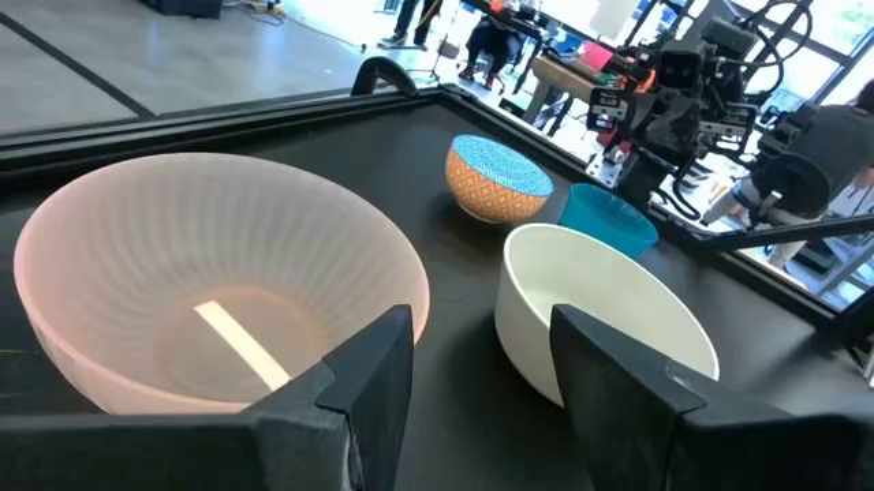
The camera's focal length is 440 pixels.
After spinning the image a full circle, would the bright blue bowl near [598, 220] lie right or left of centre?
Right
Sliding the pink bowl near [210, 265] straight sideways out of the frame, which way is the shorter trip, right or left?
Left
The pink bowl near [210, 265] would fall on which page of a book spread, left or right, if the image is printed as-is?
Left
